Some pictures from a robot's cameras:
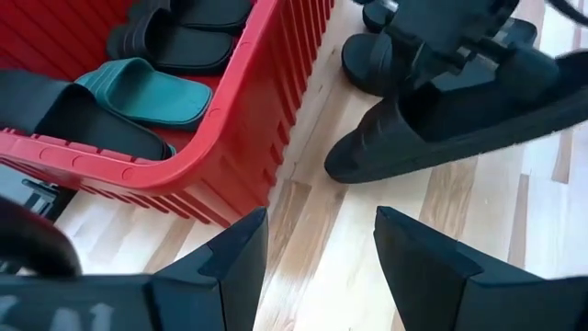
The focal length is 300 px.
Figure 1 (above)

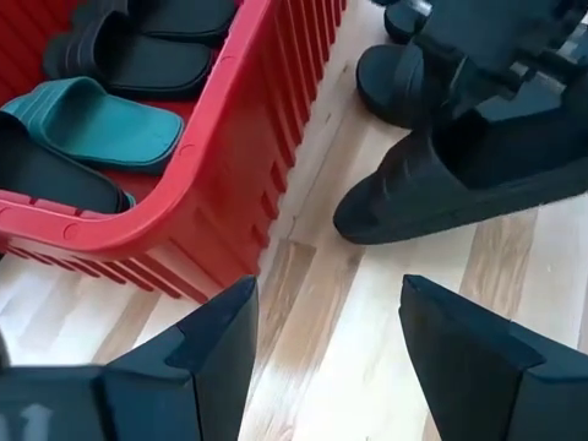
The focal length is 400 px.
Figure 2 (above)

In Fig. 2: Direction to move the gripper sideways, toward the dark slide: right.
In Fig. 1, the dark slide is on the right.
